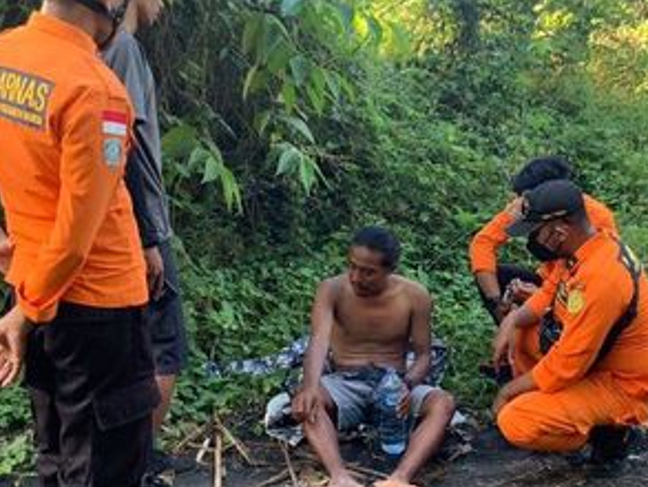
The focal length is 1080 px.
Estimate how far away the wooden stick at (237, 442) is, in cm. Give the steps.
Edges: (214, 418), (256, 465)
Actual size ≈ 24.7 cm
Apparent size = √((256 − 214)² + (465 − 418)²) = 63 px
Distance = focal length × actual size / apparent size = 1080 × 24.7 / 63 = 423.4 cm
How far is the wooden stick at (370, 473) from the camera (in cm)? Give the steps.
Edges: (347, 465), (388, 477)
Actual size ≈ 16.4 cm
Apparent size = √((388 − 347)² + (477 − 465)²) = 43 px
Distance = focal length × actual size / apparent size = 1080 × 16.4 / 43 = 411.9 cm
